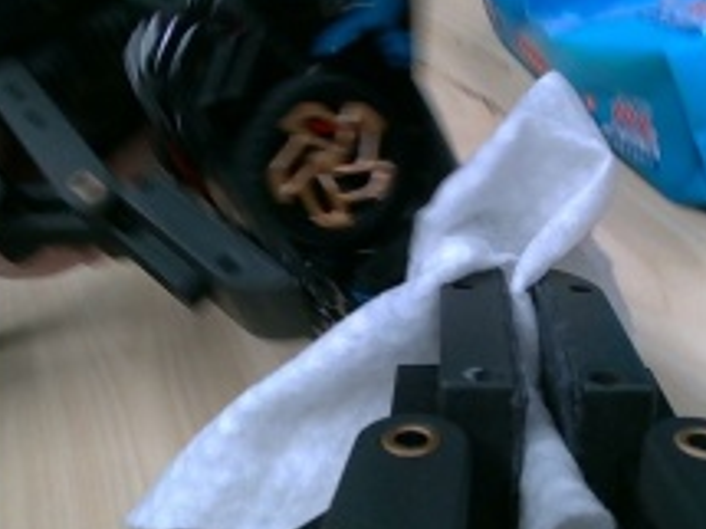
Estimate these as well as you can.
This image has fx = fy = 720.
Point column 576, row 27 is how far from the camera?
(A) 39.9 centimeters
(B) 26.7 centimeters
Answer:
(B)
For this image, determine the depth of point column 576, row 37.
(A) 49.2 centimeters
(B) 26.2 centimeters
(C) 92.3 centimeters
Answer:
(B)
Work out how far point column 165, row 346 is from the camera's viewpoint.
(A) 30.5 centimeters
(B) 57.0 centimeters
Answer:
(A)
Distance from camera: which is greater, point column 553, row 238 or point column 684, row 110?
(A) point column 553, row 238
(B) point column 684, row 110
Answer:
(B)
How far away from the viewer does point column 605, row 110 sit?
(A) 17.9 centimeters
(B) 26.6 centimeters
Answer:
(B)
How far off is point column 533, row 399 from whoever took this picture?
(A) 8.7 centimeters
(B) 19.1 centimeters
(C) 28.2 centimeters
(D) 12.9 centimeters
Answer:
(A)
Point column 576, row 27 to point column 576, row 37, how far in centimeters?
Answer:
0.8 centimeters.
